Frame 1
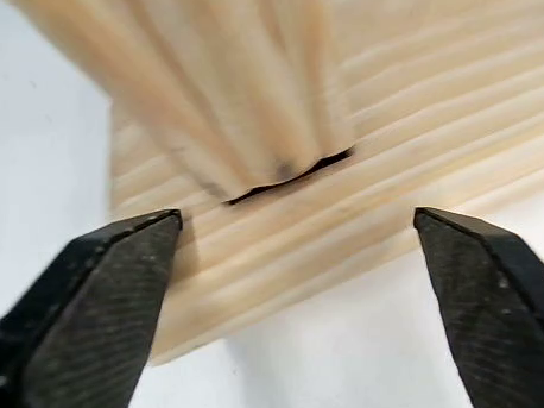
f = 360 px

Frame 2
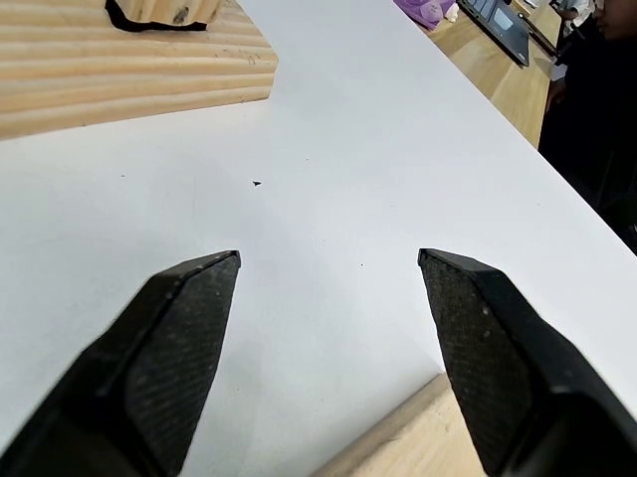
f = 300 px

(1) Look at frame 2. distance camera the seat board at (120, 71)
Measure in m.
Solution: 0.132 metres
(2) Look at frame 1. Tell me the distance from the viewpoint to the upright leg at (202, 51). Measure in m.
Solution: 0.078 metres
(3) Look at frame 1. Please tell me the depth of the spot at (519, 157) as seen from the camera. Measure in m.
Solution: 0.107 metres
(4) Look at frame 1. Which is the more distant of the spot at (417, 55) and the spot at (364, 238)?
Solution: the spot at (417, 55)
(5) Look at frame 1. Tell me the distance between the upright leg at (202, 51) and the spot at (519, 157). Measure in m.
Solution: 0.097 metres
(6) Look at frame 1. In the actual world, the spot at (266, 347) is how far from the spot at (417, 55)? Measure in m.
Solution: 0.127 metres
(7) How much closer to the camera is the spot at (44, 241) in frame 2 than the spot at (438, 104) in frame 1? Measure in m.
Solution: 0.021 metres
